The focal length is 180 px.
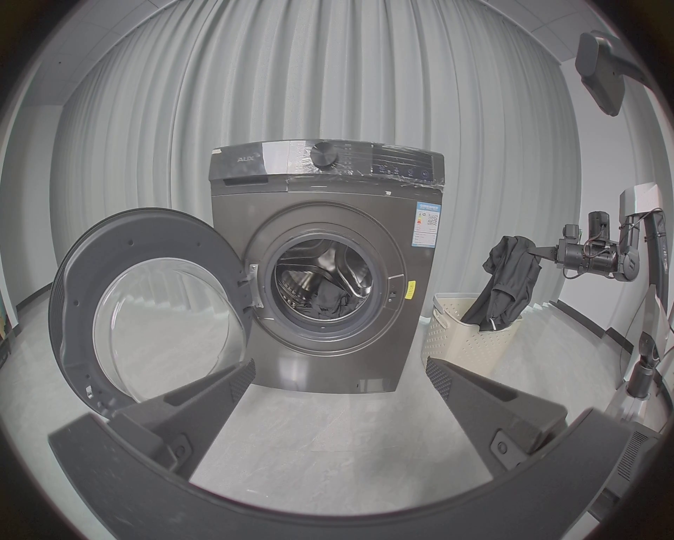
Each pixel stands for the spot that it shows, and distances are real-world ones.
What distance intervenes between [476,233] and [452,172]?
16.56 inches

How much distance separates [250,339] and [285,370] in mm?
168

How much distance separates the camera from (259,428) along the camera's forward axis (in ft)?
1.57

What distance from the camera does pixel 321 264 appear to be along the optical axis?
2.521ft

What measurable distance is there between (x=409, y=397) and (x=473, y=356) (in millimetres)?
312

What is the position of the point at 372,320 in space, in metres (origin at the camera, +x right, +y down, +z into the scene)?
(0.105, 0.149, 0.519)

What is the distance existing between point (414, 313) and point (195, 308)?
1.32 m

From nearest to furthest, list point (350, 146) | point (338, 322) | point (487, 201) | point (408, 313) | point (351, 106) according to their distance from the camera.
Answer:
point (350, 146), point (408, 313), point (338, 322), point (351, 106), point (487, 201)

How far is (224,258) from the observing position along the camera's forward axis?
1.211ft

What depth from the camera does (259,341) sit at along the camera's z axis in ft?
1.79

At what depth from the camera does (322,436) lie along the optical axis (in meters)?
0.48

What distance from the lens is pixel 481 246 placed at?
1.01 metres

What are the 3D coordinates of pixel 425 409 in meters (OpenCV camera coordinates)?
(0.349, 0.550, 0.563)

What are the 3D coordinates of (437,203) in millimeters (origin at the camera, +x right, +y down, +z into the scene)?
(249, -163, 402)

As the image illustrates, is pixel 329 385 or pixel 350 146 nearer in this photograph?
pixel 350 146

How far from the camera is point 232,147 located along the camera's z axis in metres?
0.36

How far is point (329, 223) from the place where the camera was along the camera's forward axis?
43.6 centimetres

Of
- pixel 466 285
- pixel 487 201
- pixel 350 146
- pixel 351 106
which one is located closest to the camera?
pixel 350 146

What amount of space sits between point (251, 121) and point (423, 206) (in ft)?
3.27

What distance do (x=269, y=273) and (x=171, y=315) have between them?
1.13 meters

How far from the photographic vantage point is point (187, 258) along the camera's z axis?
0.944 ft

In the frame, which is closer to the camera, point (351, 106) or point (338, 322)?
point (338, 322)

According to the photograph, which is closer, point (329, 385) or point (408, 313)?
point (408, 313)
